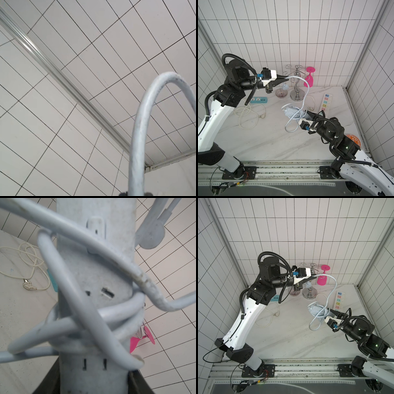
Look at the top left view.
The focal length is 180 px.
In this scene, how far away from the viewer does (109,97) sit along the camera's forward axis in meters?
0.765

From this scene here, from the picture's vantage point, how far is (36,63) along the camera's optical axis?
2.446 ft

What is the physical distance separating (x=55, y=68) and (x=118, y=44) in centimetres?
27.3

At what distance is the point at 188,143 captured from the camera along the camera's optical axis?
0.775 metres

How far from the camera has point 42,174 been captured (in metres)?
0.595

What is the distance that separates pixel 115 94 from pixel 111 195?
0.375m

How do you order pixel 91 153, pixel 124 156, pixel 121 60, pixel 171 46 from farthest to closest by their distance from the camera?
1. pixel 124 156
2. pixel 91 153
3. pixel 121 60
4. pixel 171 46

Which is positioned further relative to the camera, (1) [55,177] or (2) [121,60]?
(2) [121,60]

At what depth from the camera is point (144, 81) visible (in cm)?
67.5

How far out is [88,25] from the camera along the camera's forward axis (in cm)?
63.0

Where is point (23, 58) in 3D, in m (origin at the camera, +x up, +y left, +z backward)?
(0.130, 0.254, -0.718)

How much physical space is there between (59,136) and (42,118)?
8.2 centimetres

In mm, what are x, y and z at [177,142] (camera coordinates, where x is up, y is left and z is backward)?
(-191, -364, -791)

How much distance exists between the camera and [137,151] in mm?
86

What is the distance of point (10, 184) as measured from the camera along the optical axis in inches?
20.89

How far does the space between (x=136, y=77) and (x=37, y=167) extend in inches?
16.70

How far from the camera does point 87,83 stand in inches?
29.94

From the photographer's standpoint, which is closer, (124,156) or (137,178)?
(137,178)

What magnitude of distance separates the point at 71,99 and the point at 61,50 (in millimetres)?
186

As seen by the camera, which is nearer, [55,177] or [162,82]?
[162,82]

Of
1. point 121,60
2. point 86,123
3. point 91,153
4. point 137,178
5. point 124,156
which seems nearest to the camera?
point 137,178

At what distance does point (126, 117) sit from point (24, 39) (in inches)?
18.72

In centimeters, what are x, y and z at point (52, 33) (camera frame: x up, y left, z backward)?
(21.1, 15.0, -68.8)
